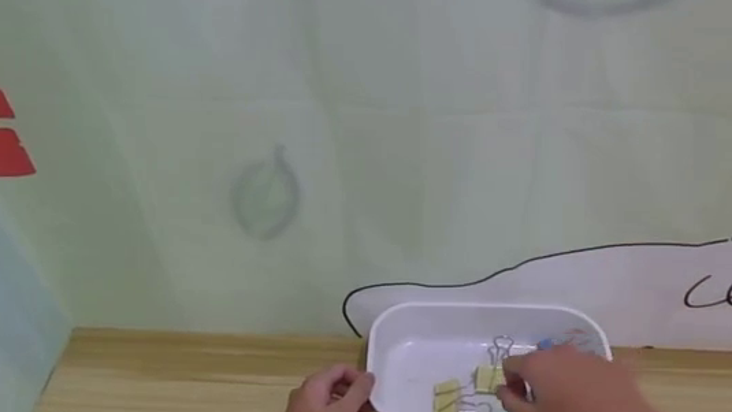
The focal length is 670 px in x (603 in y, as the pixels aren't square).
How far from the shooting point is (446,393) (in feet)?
2.207

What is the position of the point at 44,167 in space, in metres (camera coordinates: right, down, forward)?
(-0.285, -0.037, 0.599)

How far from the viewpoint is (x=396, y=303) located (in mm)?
706

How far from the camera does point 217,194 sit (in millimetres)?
607

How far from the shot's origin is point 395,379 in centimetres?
69.1

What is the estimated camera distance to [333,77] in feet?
1.699

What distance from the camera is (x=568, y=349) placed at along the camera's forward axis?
523mm

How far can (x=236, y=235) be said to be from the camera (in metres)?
0.645

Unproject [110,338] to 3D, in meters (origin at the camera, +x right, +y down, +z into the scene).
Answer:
(-0.290, 0.167, 0.751)

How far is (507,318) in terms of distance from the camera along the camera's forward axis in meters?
0.704

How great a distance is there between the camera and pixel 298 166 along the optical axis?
1.925 feet
